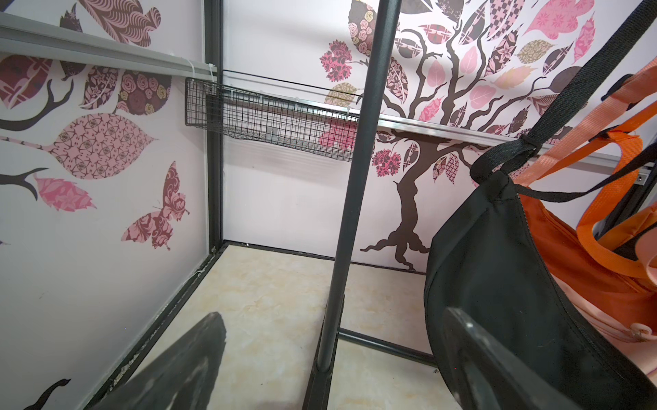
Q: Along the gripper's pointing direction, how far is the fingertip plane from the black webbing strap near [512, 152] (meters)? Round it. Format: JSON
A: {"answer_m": 0.22}
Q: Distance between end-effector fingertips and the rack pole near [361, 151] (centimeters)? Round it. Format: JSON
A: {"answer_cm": 20}
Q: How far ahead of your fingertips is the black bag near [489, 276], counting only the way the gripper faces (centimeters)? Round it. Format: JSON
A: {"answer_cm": 15}
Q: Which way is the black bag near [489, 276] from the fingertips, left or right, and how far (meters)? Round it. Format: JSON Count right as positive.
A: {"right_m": 0.20}
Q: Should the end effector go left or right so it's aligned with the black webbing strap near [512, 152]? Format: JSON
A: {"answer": "right"}
